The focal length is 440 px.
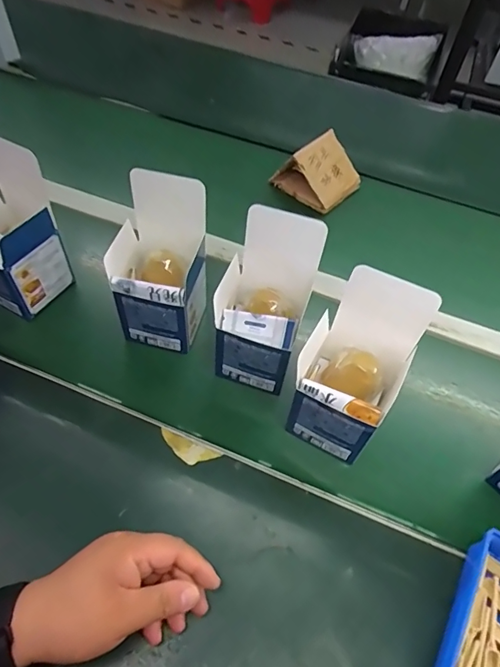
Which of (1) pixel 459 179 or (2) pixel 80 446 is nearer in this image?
(2) pixel 80 446

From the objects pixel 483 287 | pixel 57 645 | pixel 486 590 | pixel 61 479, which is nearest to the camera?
pixel 57 645

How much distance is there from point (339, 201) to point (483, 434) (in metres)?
0.412

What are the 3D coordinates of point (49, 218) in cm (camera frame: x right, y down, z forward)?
(-22.5, -12.9, 49.7)

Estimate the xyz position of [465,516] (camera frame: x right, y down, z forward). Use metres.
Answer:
(0.229, 0.195, 0.472)

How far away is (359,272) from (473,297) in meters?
0.477

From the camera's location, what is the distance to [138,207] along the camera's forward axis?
490 millimetres

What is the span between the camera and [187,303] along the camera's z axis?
0.477 metres

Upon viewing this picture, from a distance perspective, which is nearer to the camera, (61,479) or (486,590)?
(486,590)

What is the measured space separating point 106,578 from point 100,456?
155 millimetres

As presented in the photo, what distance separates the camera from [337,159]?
0.713 m

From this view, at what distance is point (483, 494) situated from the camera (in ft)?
1.557

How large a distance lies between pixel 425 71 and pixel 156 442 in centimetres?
256.0

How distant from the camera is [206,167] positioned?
950mm

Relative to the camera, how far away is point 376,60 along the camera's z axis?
234.6 centimetres

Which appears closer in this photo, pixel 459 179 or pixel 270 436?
pixel 270 436

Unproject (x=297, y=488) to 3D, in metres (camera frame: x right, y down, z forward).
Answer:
(0.048, 0.156, 0.447)

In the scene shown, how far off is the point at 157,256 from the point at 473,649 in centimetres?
47.5

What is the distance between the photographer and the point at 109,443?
46.6cm

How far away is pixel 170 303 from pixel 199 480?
0.606 feet

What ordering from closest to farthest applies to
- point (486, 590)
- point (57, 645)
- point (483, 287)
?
point (57, 645)
point (486, 590)
point (483, 287)

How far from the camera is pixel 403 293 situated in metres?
0.390

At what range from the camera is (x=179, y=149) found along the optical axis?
912 mm
